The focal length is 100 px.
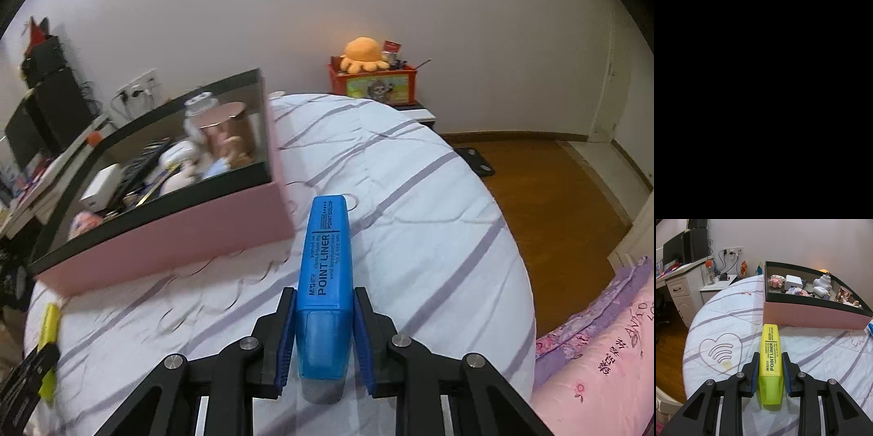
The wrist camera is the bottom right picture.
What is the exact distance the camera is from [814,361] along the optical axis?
0.418 feet

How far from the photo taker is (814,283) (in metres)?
0.302

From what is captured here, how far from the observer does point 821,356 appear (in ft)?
0.439

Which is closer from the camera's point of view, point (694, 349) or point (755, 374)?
point (755, 374)

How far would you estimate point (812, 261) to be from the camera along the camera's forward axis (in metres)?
0.910

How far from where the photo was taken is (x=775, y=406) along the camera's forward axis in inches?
3.39

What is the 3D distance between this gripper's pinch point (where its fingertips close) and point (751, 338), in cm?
3.8

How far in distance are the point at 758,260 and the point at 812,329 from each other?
1.117 m

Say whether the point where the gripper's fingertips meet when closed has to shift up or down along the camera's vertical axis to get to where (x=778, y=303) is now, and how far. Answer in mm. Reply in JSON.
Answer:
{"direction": "up", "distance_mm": 71}

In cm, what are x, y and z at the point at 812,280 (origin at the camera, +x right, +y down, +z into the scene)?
(17.5, -17.4, 32.3)

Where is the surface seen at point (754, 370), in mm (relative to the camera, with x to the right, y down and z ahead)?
(-9, 37, 83)

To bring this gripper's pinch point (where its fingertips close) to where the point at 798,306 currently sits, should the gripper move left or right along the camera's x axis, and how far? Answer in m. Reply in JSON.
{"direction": "right", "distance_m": 0.043}

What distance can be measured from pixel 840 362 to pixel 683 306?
3.919ft

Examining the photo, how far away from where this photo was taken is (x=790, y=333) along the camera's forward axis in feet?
0.528

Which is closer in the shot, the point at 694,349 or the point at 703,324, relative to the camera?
the point at 694,349

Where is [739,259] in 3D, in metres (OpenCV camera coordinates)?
(-0.291, -0.778, 0.964)

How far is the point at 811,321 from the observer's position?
0.163 meters

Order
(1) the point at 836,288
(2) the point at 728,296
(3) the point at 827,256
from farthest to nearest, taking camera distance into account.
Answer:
(3) the point at 827,256, (1) the point at 836,288, (2) the point at 728,296

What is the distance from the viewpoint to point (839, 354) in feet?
0.445

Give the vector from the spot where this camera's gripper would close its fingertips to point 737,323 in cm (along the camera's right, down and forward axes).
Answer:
(-5.1, -4.2, 3.6)

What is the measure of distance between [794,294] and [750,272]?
1.153 metres

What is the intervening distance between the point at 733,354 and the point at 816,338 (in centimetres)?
13.4

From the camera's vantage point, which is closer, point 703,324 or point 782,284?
point 703,324

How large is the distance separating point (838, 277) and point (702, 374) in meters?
1.549

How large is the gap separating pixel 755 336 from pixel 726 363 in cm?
5.8

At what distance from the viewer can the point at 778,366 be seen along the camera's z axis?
0.100 meters

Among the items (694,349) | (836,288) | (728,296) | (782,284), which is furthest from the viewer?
(836,288)
